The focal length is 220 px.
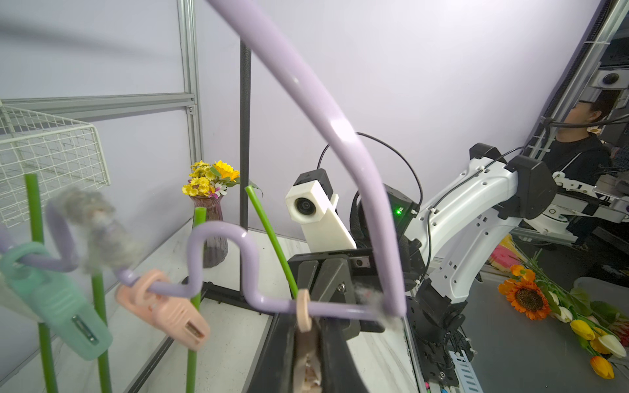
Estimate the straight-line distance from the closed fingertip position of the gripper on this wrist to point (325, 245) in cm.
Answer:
14.2

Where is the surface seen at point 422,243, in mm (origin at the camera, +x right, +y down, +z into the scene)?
(167, 68, 325)

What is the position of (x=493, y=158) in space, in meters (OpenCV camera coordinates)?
(0.316, -0.058, 0.378)

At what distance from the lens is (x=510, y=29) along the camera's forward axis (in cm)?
53.6

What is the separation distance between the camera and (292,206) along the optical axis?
0.209 metres

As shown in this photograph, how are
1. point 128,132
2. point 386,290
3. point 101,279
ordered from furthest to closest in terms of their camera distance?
point 128,132 > point 101,279 > point 386,290

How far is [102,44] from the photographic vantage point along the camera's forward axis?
0.436 m

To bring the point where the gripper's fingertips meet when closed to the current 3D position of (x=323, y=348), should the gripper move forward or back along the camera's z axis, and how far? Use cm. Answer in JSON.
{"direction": "back", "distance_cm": 2.7}

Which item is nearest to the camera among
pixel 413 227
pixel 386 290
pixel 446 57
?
pixel 386 290

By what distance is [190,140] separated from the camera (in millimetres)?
747

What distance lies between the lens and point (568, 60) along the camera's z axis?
1.776ft

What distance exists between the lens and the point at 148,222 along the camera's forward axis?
2.085 feet

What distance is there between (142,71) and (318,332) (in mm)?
690

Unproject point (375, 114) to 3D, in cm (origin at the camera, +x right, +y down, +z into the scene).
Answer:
(19.4, -22.0, 65.1)

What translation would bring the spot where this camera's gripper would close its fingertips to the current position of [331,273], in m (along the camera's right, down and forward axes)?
(0.019, 0.016, 0.100)

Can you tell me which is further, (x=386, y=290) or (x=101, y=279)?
(x=101, y=279)

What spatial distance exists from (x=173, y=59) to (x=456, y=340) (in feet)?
3.309

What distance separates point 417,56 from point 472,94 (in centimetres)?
17.9

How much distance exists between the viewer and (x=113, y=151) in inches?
19.65

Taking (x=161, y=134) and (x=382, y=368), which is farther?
(x=161, y=134)

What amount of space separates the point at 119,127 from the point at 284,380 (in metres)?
0.643

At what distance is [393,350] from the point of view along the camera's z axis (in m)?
0.500

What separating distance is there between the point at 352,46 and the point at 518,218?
0.525 meters

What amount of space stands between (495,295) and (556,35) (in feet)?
2.213

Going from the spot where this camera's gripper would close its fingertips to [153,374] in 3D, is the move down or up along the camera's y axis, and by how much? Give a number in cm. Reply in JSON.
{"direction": "down", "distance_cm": 25.5}

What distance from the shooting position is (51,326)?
104 millimetres

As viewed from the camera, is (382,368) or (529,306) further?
(529,306)
